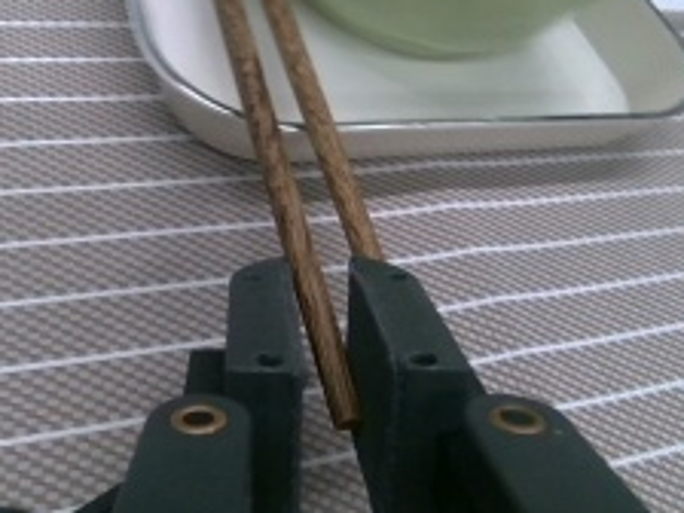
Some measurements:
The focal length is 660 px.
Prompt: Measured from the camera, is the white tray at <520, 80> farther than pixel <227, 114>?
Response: Yes

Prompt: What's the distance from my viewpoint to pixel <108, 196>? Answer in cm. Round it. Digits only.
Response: 13

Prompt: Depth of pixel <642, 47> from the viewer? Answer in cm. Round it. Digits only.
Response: 20

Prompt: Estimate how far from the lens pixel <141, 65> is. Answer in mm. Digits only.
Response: 155

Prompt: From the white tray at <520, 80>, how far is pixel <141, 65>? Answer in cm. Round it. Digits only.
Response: 11

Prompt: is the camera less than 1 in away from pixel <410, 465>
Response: No

